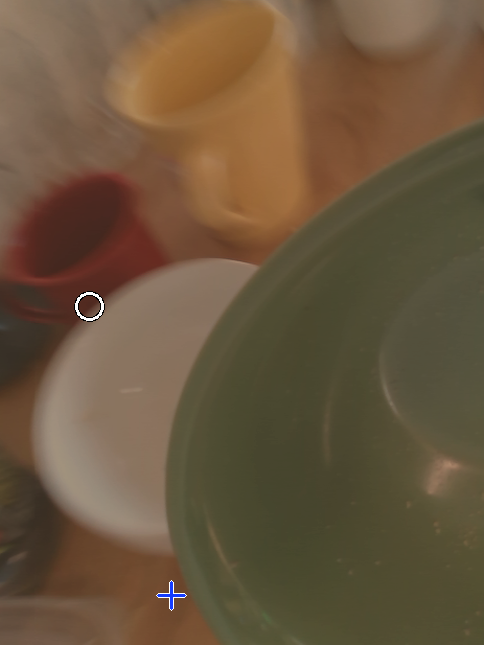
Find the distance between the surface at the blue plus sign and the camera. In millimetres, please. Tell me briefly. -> About 287 millimeters.
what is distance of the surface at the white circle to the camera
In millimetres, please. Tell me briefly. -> The depth is 372 millimeters.
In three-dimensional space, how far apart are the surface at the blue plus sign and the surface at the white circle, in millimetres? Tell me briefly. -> Around 167 millimeters.
